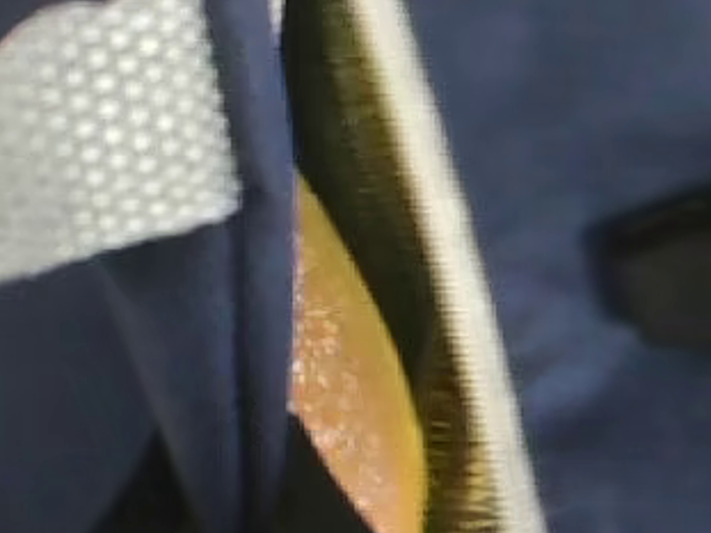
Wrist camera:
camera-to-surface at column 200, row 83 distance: 8.8 centimetres
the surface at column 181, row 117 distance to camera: 8.7 centimetres
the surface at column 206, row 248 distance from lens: 9.2 centimetres
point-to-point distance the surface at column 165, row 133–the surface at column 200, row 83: 0.5 centimetres
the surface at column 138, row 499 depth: 9.5 centimetres
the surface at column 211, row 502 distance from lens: 9.3 centimetres
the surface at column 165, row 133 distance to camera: 8.7 centimetres
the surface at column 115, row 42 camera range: 8.5 centimetres
